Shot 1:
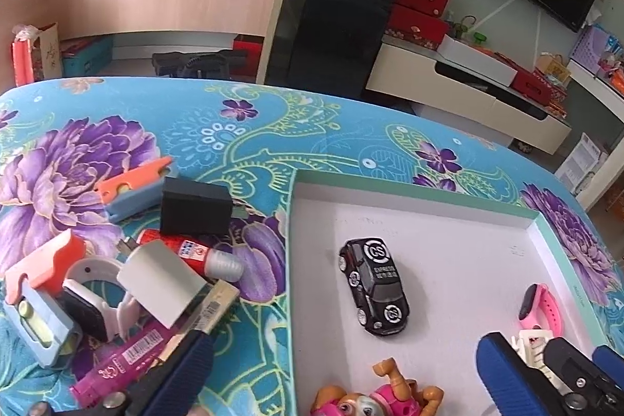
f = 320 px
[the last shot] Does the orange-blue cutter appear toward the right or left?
left
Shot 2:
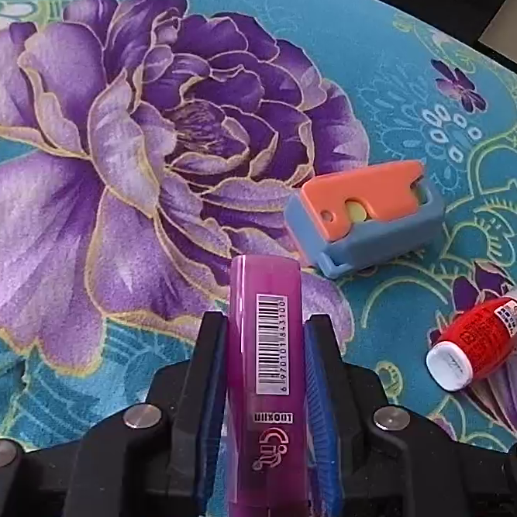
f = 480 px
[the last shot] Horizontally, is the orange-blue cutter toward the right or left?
right
